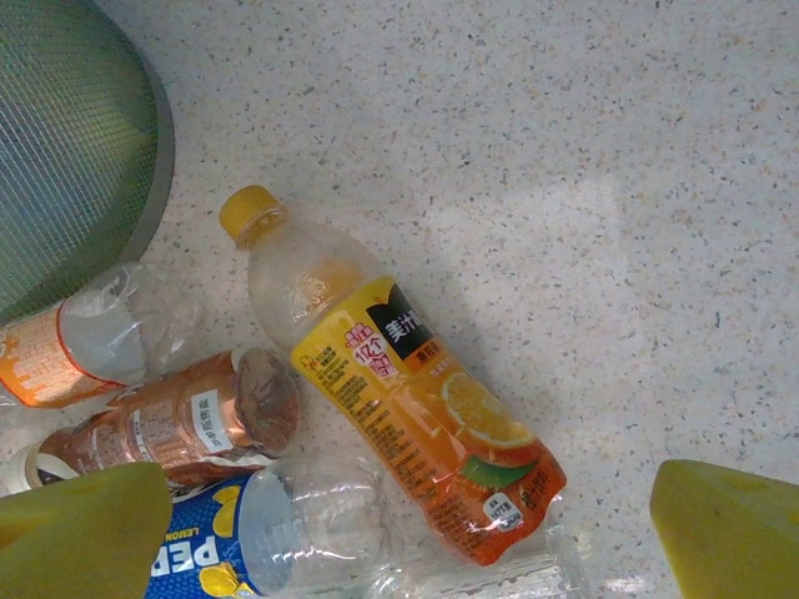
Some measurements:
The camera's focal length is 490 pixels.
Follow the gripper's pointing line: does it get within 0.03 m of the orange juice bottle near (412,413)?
no
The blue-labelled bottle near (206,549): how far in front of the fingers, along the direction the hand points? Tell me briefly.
0.07 m forward.
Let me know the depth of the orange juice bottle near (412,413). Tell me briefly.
Depth: 0.20 m.
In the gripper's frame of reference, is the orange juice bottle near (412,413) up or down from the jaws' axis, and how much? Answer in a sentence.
Move 0.06 m down.
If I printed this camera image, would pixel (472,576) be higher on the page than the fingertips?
No.
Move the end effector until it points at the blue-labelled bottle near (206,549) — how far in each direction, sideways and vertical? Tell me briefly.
0.09 m to the left and 0.12 m down.
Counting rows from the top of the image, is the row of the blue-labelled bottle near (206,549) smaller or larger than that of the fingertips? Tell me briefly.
The row number is larger for the blue-labelled bottle near (206,549).
